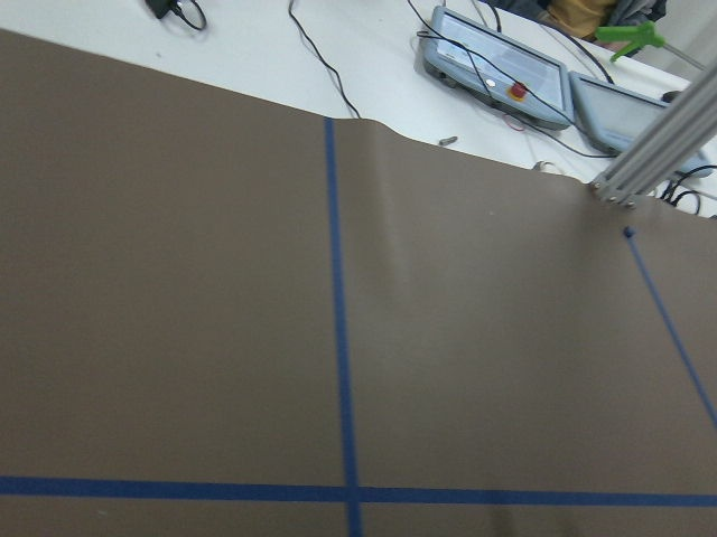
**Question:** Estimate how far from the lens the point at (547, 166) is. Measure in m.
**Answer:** Approximately 0.841 metres

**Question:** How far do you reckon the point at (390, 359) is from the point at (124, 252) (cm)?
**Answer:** Approximately 23.0 centimetres

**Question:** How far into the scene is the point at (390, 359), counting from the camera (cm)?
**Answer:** Approximately 43.4 centimetres

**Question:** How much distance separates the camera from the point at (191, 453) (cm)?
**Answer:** Approximately 34.6 centimetres

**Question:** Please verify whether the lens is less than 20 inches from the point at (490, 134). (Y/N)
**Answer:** N

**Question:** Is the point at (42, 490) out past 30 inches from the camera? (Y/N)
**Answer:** N

